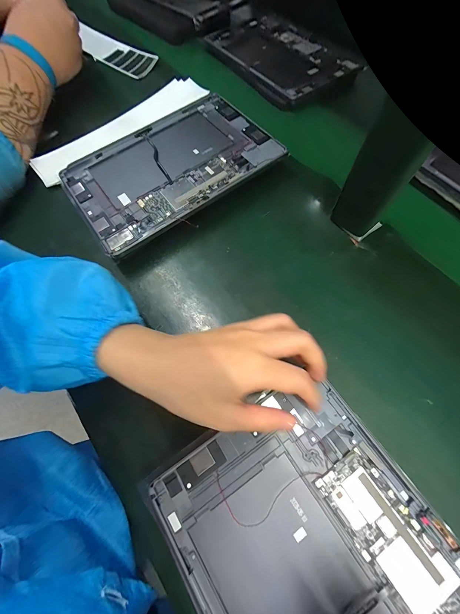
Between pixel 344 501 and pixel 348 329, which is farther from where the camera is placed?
pixel 348 329

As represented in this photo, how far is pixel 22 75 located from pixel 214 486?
0.554 metres

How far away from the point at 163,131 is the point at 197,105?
6.9cm

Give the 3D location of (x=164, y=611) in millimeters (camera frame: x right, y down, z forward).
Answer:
(-70, 322, 270)

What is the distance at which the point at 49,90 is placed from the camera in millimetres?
394

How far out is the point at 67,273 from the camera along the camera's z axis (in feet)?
0.695

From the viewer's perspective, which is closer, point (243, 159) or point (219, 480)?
point (219, 480)

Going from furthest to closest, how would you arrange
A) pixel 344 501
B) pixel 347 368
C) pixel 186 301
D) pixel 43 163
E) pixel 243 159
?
pixel 43 163 → pixel 243 159 → pixel 186 301 → pixel 347 368 → pixel 344 501

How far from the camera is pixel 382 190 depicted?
0.258 m

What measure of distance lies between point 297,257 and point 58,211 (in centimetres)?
37.3

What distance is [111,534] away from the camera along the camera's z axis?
0.236 metres

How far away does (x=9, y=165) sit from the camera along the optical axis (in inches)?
13.46

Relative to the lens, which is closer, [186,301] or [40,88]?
[186,301]

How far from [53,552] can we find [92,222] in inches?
11.98

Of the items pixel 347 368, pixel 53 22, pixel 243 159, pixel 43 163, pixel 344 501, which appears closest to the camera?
pixel 344 501

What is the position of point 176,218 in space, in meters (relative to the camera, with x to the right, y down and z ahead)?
(-0.064, -0.105, 0.300)

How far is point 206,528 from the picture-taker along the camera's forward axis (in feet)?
0.652

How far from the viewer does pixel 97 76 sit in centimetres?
45.0

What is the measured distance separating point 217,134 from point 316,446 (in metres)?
0.394

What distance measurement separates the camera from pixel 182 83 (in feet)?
1.460

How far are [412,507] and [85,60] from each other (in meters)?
0.741

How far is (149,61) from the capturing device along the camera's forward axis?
47.2 cm

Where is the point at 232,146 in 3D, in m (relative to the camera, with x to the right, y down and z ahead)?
(0.004, -0.215, 0.342)
